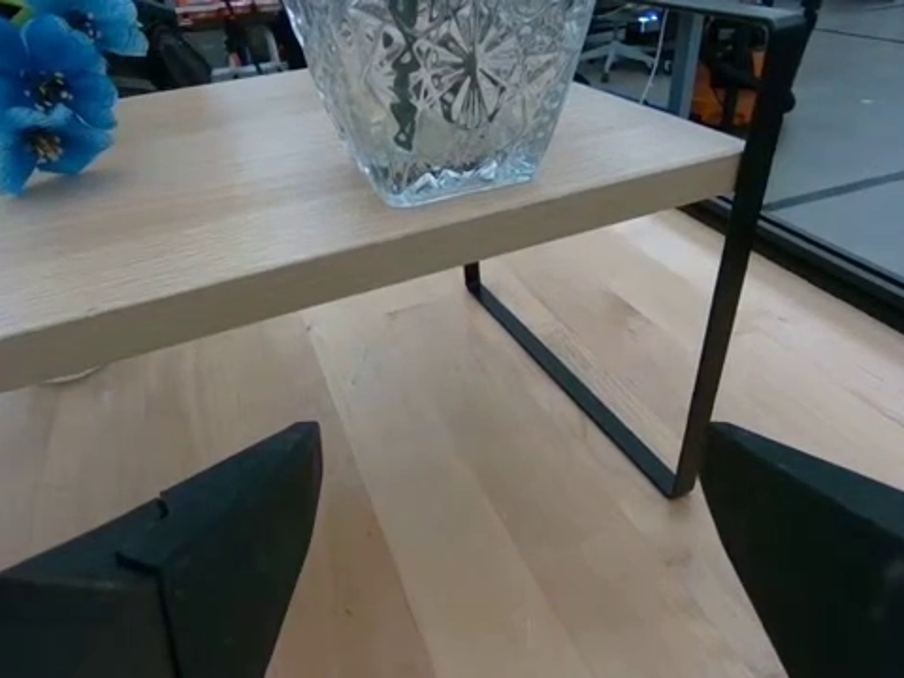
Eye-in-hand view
Operator: After turning the printed photo 360 degrees, which side of the vase at pixel (439, 72) is the blue blossom at pixel (38, 64) on, left or right?
Robot: Left
Operator: Suppose the picture is shown in a mirror. Does the blue blossom at pixel (38, 64) then appear on the right?
Robot: Yes
